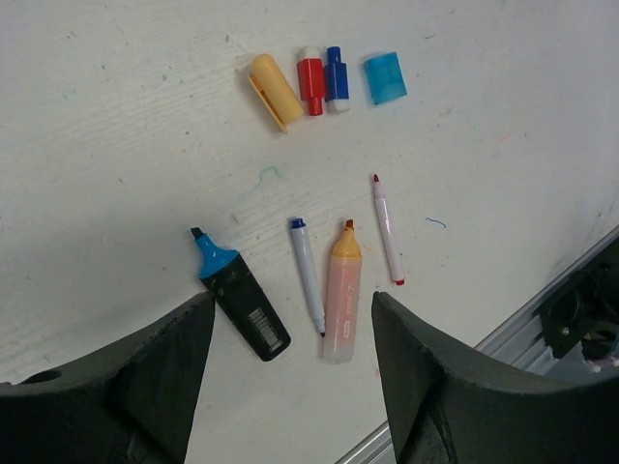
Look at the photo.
Q1. From the fingertips, how far forward (along the gripper axis) is the cyan cap at <383, 72> (centimeters)? Format: JSON
A1. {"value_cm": 17.3}

Q2. Sideways move to line up with the cyan cap at <383, 72>, please. I need it in centimeters. Format: JSON Use signs: + is right.
A2. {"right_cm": 5.6}

